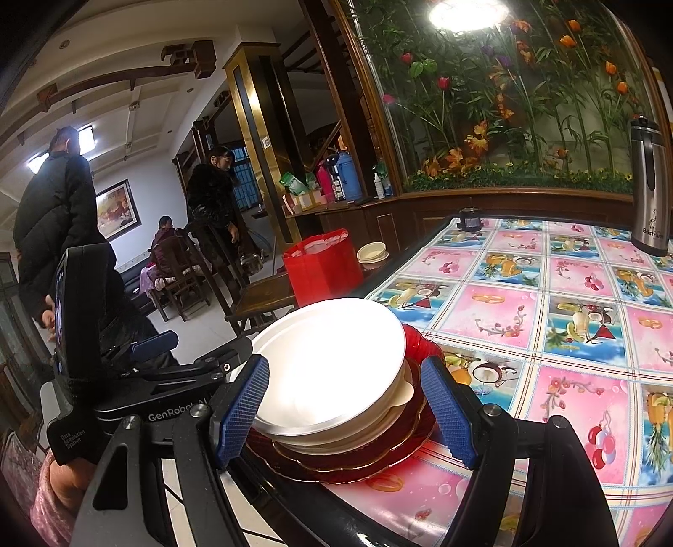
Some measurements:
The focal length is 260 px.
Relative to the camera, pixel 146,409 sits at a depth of 0.3 feet.
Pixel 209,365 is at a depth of 0.4 feet.
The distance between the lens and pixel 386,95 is 4.2 feet.
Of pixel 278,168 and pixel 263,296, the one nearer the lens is pixel 263,296.
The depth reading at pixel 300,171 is 7.1 feet.
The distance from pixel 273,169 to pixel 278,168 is 0.2 feet.
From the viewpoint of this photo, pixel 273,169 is 6.7 feet away.
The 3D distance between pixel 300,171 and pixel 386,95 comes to 3.7 feet.
